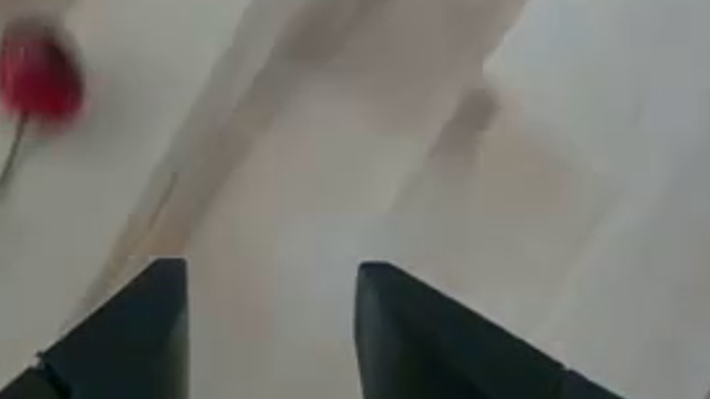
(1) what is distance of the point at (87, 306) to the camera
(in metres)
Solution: about 0.188 metres
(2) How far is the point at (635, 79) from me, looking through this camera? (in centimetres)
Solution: about 22.2 centimetres
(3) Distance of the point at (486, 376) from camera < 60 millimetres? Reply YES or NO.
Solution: NO
